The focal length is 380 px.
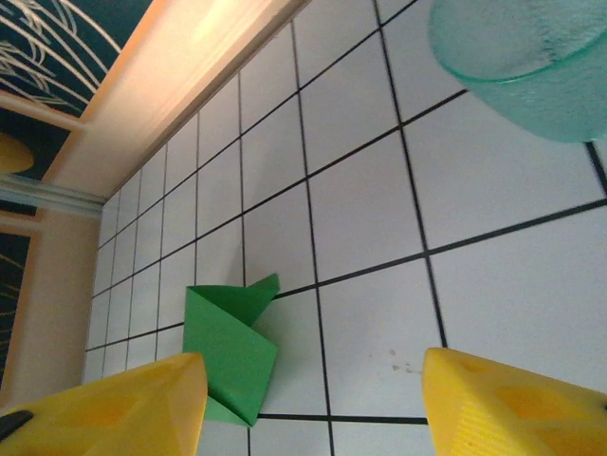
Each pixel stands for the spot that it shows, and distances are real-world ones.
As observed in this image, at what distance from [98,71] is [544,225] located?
22.28 inches

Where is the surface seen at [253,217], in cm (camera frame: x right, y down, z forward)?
(-5.2, -1.6, 39.4)

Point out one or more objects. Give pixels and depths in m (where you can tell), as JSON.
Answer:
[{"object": "pale teal cup", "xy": [531, 66]}, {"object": "paper", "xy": [230, 347], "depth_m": 0.316}]

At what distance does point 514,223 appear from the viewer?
21.0cm

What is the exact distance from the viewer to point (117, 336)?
1.988 feet

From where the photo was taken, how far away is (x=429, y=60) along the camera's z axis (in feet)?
0.892

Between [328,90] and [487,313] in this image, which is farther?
[328,90]

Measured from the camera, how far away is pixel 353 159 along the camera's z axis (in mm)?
308

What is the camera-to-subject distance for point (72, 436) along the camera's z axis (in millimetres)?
58

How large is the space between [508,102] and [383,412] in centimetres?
19.9

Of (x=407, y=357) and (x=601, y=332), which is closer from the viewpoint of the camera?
(x=601, y=332)

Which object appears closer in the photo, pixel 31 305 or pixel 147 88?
pixel 147 88

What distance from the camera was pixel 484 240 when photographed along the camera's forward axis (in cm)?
22.0

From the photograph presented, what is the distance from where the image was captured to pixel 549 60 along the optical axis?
20.6 centimetres

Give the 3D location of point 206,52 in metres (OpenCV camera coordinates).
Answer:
(-0.127, -0.234, 0.487)

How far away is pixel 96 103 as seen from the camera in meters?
0.566

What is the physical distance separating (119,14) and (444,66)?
439mm

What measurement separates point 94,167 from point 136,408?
77.5 centimetres
